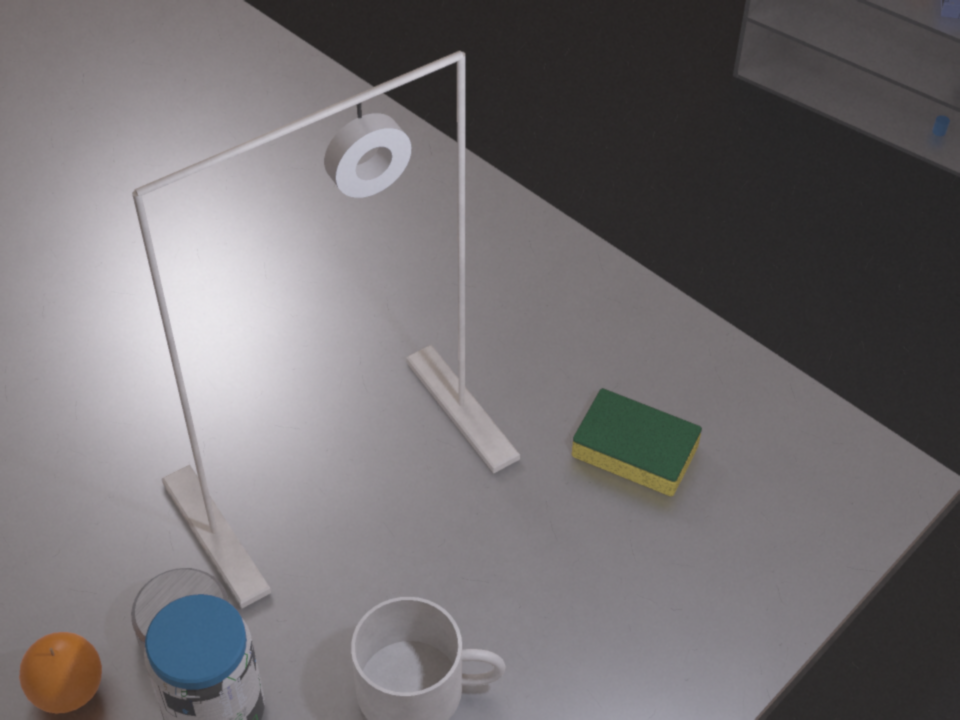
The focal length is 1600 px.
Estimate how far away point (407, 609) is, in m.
1.367
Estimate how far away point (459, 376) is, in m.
1.525
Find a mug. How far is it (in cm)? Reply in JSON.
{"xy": [413, 662], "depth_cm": 139.9}
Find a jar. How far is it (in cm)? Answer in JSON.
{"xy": [203, 661], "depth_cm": 125.8}
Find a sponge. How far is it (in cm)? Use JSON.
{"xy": [636, 441], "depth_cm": 151.4}
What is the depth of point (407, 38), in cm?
295.6
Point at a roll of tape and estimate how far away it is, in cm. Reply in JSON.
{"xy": [360, 142], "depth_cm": 118.9}
